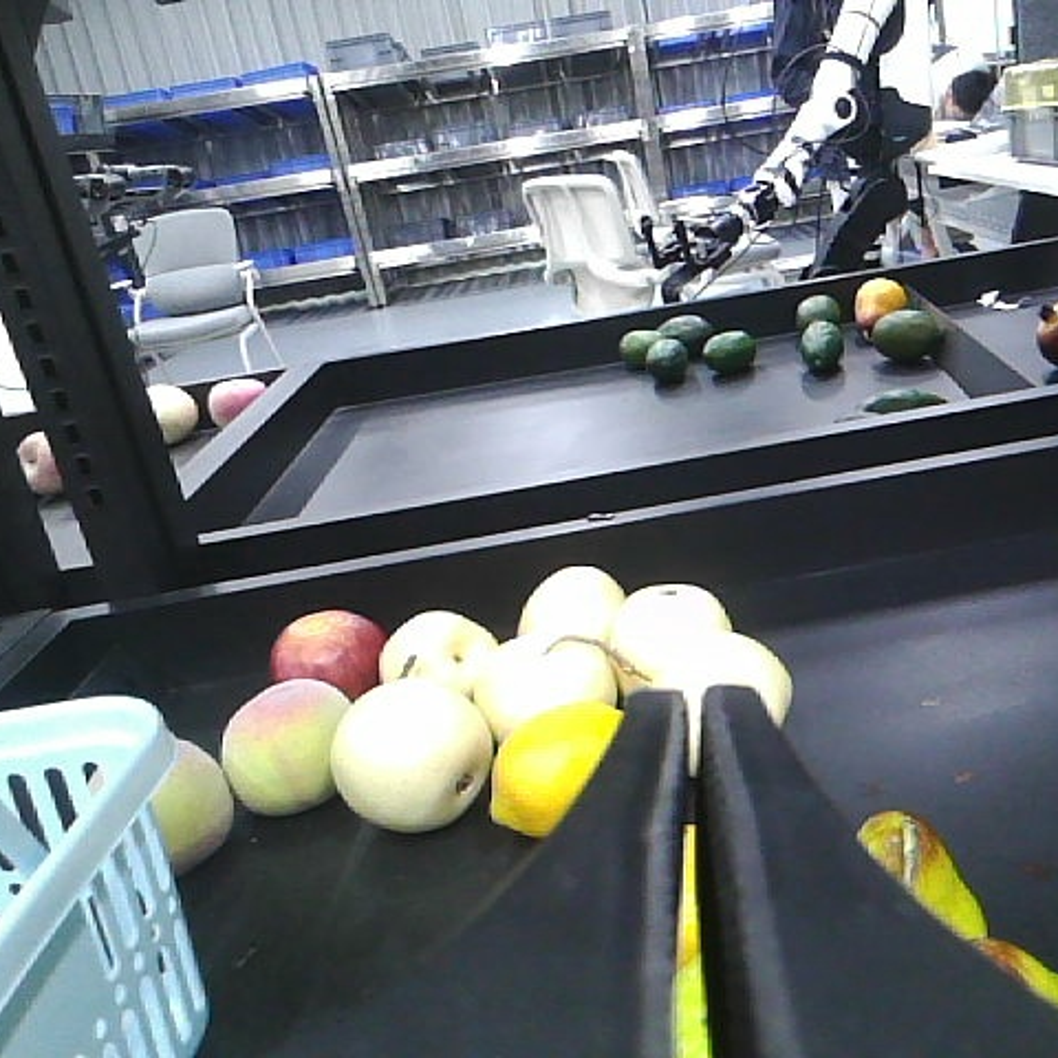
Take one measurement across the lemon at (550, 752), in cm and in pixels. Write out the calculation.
True size ≈ 7.5 cm
Edge pixels: (504, 825), (582, 702)
Apparent size = √((582 - 504)² + (825 - 702)²) = 146 px
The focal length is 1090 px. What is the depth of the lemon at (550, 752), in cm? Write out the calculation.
Distance = focal length · true size / apparent size = 1090 · 7.5 / 146 = 56.0 cm
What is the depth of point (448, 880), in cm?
57.7
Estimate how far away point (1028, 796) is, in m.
0.566
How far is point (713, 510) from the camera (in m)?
0.833
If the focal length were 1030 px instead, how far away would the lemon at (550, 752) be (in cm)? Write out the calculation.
Distance = focal length · true size / apparent size = 1030 · 7.5 / 146 = 52.9 cm
